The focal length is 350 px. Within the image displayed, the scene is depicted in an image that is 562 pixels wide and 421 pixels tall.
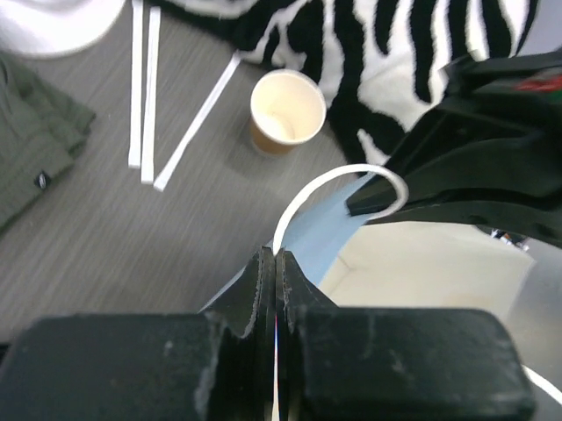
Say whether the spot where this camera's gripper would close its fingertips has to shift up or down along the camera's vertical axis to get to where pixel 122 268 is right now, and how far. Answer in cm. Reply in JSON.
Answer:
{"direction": "down", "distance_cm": 4.9}

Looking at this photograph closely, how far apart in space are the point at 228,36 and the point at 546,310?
25.26 inches

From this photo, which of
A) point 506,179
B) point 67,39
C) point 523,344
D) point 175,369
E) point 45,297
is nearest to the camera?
point 175,369

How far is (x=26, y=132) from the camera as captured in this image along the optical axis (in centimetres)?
35.7

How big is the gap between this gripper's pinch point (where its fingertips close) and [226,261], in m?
0.299

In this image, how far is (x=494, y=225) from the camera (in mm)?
157

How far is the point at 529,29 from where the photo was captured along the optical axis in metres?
0.469

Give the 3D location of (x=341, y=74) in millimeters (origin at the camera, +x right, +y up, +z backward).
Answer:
(72, 167, -416)

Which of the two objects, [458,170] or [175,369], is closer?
[175,369]

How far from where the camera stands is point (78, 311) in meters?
0.387

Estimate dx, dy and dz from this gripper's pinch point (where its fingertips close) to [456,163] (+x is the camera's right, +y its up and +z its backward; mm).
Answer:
(80, 40, 0)

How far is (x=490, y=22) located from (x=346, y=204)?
367 mm

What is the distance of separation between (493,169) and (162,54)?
0.454 m

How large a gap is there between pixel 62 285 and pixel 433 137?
40.7 cm

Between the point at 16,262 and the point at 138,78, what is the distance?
0.264m

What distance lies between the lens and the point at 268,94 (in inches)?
16.85

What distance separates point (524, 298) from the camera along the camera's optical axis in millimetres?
538

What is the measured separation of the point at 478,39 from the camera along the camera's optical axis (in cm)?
41.0

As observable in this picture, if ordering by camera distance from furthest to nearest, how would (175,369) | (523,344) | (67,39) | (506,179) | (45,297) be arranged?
(523,344) → (67,39) → (45,297) → (506,179) → (175,369)

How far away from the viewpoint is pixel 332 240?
0.202 metres

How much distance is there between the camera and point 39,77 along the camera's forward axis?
1.358ft

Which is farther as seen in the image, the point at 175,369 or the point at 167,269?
the point at 167,269

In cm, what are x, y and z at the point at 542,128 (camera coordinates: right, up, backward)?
(8.9, 2.9, -11.7)

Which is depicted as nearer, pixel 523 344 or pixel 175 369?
pixel 175 369

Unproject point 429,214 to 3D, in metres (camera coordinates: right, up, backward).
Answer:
(0.078, -0.001, -0.181)

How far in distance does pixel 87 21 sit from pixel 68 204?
0.240m

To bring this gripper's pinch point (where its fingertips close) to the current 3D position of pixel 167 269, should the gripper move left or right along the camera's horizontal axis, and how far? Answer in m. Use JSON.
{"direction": "left", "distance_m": 0.136}
